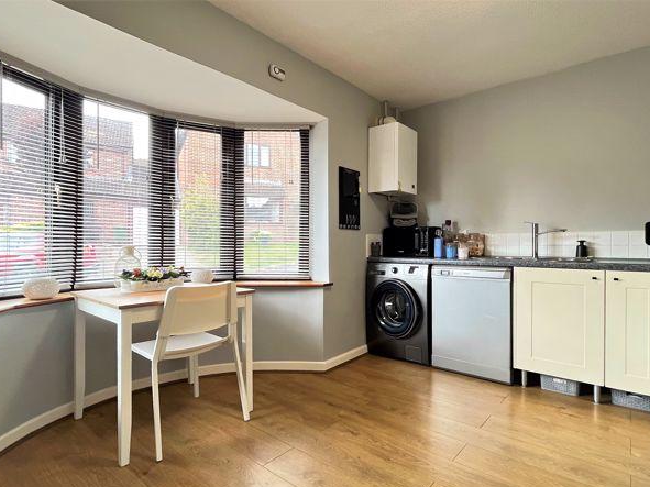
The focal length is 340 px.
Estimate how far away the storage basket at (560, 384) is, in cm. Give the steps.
Endpoints: (540, 381), (580, 390)
Physical span ≈ 28.8 cm
Apparent span = √((580 - 540)² + (390 - 381)²) = 41 px
Depth = focal length · physical span / apparent span = 340 · 28.8 / 41 = 238.8 cm
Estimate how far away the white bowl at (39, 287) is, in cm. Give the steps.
Endpoints: (22, 290), (60, 287)
Physical span ≈ 21.7 cm
Apparent span = √((60 - 22)² + (290 - 287)²) = 38 px
Depth = focal length · physical span / apparent span = 340 · 21.7 / 38 = 194.2 cm
